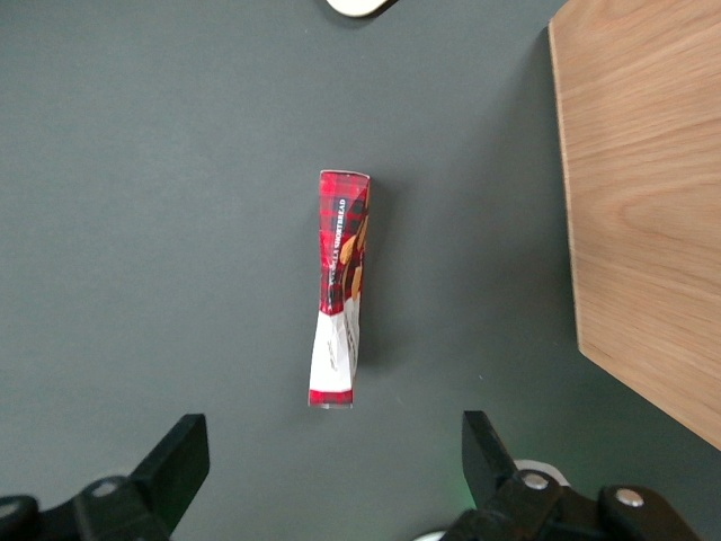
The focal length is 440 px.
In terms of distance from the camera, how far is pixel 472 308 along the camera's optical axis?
1.605 feet

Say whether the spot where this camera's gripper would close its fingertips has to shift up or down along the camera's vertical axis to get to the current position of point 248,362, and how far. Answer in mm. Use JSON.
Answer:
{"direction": "down", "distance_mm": 46}

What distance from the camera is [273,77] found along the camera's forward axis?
438mm

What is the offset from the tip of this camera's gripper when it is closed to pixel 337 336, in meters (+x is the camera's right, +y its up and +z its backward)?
(-0.011, 0.000, -0.216)

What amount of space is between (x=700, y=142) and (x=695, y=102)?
25mm

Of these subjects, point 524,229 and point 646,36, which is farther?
point 524,229

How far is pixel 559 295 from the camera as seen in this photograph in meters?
0.488

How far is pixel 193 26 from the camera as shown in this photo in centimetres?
42.8

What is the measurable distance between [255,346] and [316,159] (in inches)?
8.57

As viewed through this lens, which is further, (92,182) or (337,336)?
(92,182)

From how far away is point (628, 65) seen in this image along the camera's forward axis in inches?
12.72

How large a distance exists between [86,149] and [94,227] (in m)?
0.080

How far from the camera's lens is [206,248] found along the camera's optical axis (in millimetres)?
471

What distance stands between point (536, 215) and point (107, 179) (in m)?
0.457

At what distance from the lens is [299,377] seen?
50.3 cm

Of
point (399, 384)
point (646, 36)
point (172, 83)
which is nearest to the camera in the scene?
point (646, 36)

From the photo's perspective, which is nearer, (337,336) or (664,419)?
(337,336)

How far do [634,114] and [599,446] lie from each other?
39.5 centimetres

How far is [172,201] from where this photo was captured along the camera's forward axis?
0.461 m

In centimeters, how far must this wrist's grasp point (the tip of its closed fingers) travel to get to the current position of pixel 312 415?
37.0

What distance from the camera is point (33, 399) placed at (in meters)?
0.503

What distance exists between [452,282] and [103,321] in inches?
15.43

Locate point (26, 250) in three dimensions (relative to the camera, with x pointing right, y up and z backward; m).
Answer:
(-0.364, 0.028, -0.469)

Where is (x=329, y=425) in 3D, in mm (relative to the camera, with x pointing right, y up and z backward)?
(-41, -176, -516)

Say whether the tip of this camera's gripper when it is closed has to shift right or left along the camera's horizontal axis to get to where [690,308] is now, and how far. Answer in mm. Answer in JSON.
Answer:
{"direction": "right", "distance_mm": 240}

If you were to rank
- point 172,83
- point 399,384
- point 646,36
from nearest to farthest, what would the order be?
point 646,36 → point 172,83 → point 399,384

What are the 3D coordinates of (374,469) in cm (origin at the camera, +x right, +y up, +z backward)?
(1.3, -23.5, -52.9)
